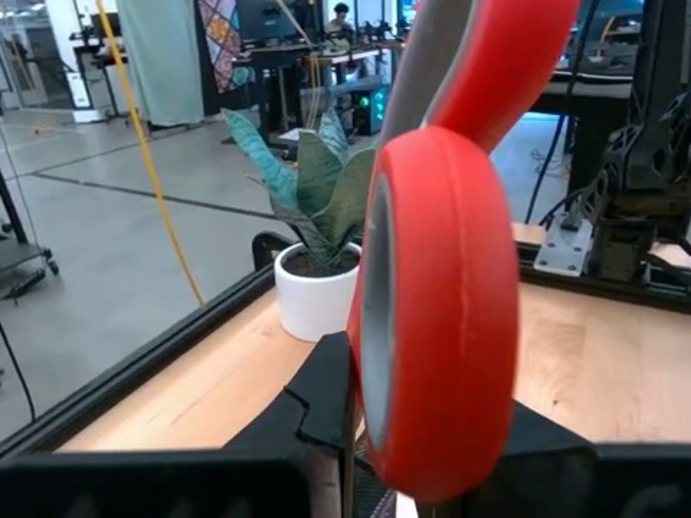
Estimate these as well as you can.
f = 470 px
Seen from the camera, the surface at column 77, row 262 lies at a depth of 273cm.
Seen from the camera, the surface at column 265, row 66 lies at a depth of 444cm.
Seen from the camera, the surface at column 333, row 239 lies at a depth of 45cm.
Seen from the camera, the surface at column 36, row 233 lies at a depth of 318cm.
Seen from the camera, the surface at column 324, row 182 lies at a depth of 40cm.
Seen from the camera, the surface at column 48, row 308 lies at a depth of 228cm.
